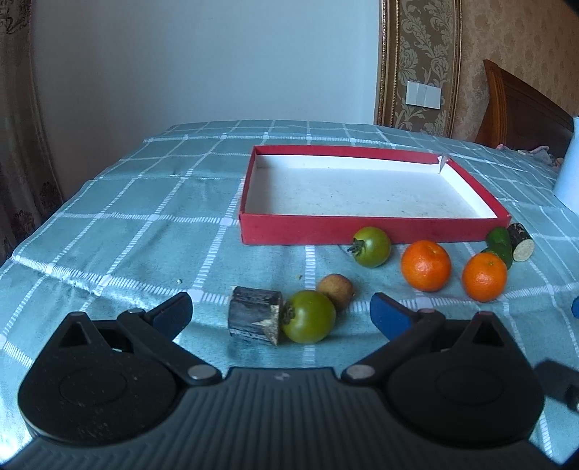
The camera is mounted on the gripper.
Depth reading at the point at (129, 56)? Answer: Approx. 653 mm
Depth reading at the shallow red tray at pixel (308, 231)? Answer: Approx. 238 mm
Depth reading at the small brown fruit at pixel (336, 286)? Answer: Approx. 180 mm
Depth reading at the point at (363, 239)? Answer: Approx. 215 mm
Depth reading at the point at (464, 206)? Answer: Approx. 316 mm
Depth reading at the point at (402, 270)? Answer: Approx. 207 mm
